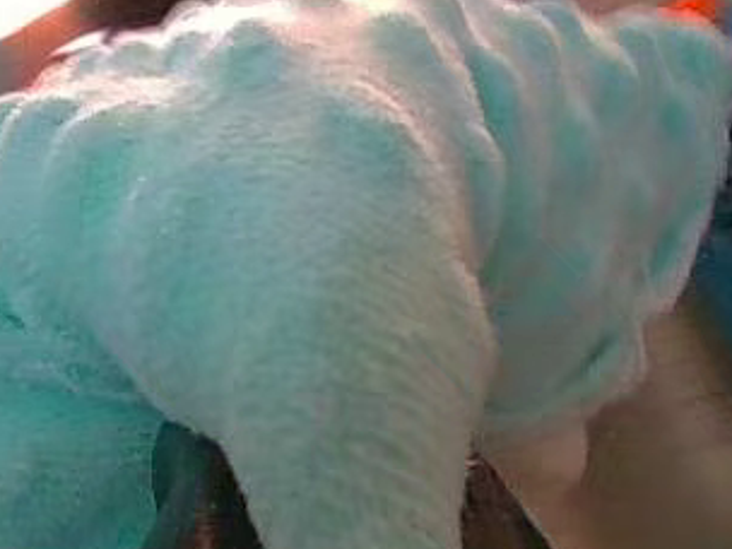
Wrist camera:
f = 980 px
How far does the spot at <83, 217> lie from the point of view of this shot?

8.9cm

Between the spot at <213, 367> and the spot at <441, 92>, which is at greater depth?

the spot at <441, 92>

the spot at <533, 184> vs the spot at <287, 314>, which is further away

the spot at <533, 184>

Work out how far the spot at <405, 63> is from the camera's viewpoint.

9.6cm

How far does the camera sit from the spot at <557, 97>?

12.3cm

How far is the spot at <83, 217> to the spot at <405, 63>?

3.4cm

